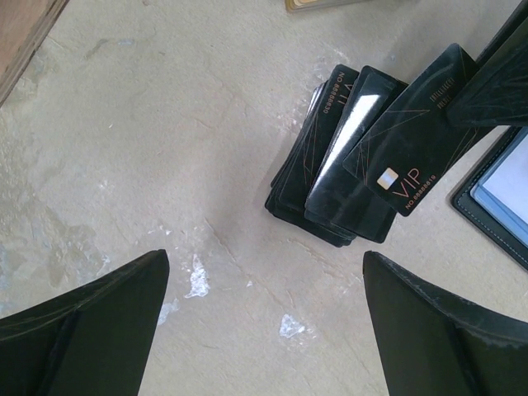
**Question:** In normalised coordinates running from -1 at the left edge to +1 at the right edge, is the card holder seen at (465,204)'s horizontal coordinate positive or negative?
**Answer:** positive

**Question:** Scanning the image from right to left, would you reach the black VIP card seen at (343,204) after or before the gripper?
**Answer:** before

